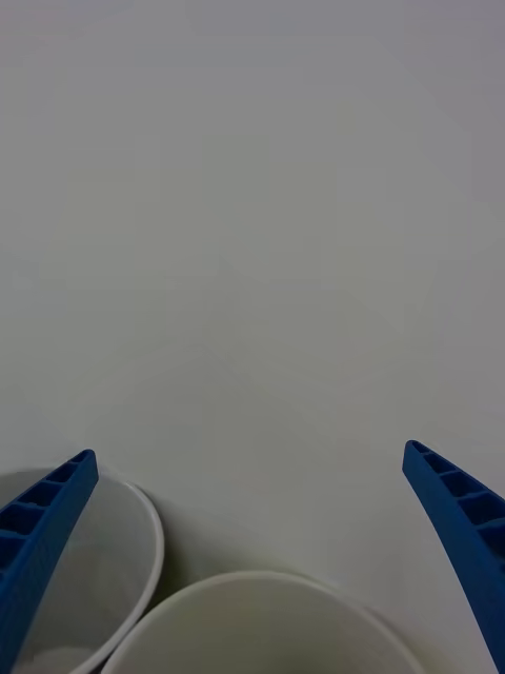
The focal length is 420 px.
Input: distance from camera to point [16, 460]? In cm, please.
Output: It's 45.0 cm away.
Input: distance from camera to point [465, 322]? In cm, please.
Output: It's 22.8 cm away.
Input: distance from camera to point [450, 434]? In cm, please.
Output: It's 24.2 cm away.
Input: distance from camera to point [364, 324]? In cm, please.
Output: It's 25.8 cm away.
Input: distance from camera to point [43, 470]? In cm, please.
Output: It's 38.0 cm away.
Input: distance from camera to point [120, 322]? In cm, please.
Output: It's 34.2 cm away.
